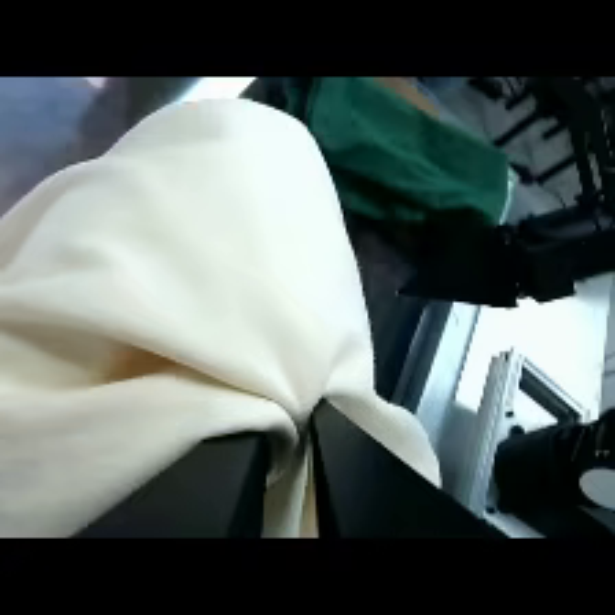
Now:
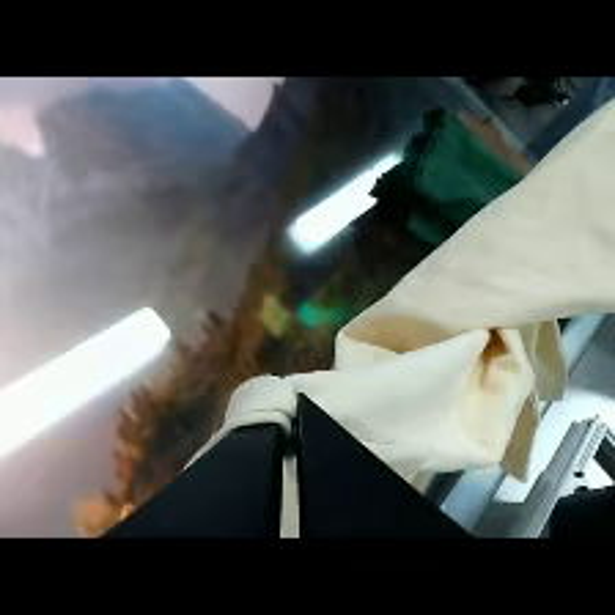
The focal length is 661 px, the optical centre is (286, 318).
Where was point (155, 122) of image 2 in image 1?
out of view
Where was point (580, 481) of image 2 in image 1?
[513, 421]
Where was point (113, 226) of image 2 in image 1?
out of view
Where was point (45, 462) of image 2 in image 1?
out of view
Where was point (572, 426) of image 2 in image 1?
[494, 363]
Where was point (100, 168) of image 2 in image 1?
out of view
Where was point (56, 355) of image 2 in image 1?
out of view
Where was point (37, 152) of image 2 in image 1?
out of view
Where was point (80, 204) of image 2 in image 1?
out of view
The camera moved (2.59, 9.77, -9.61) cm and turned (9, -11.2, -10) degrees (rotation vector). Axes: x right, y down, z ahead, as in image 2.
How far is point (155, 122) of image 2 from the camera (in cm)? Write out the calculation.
In image 1: out of view, so can't triangulate
Depth: about 70.1 cm
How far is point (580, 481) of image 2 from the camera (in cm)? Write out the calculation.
In image 1: (513, 421)
Lens distortion: small
Without the rotation = (513, 421) rotated by (-9, 11.2, 10) degrees = (649, 602)
Parallax in y = 602 - 481 = 121 px
Pixels from centre = 602 - 318 = 284 px
Depth = (focal length * move down - pixels from centre * move ahead) / parallax = (661 * 9.77 - 284 * (-9.61)) / 121 = (6457.97 - (-2729.24)) / 121 = 9187.21 / 121 = 75.9 cm
